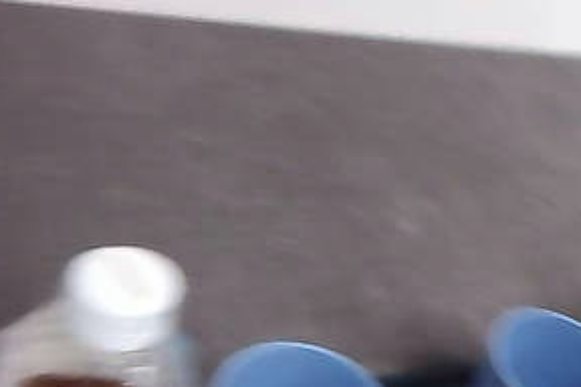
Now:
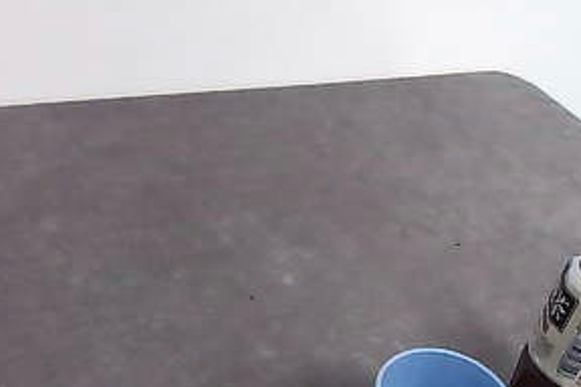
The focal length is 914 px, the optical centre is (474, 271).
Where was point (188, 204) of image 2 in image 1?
[320, 137]
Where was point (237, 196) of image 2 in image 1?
[367, 137]
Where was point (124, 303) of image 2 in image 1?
[249, 220]
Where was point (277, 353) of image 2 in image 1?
[387, 295]
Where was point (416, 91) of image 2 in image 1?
[552, 65]
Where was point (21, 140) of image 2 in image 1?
[173, 49]
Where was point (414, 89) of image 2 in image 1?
[551, 63]
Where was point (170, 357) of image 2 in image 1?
[286, 280]
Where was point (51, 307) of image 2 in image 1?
[182, 212]
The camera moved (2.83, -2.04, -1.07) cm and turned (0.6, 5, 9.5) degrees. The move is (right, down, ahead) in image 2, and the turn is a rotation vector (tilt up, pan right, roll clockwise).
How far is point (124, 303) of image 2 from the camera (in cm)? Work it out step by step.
Match in image 1: (249, 220)
Lens distortion: small
Corrected for the turn = (249, 220) rotated by (-0.6, -5, -9.5) degrees = (158, 274)
Disparity in x = 158 − 124 = 34 px
Pixels from centre = 158 − 474 = -316 px
Depth = (focal length × move right − pixels from centre × move ahead) ÷ disparity = (914 × 2.83 − (-316) × (-1.07)) ÷ 34 = (2586.62 − 338.12) ÷ 34 = 2248.5 ÷ 34 = 66.1 cm
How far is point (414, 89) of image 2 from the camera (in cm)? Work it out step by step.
Match in image 1: (551, 63)
Lens distortion: small
Corrected for the turn = (551, 63) rotated by (-0.6, -5, -9.5) degrees = (437, 70)
Disparity in x = 437 − 414 = 23 px
Pixels from centre = 437 − 474 = -37 px
Depth = (focal length × move right − pixels from centre × move ahead) ÷ disparity = (914 × 2.83 − (-37) × (-1.07)) ÷ 23 = (2586.62 − 39.59) ÷ 23 = 2547.03 ÷ 23 = 110.7 cm
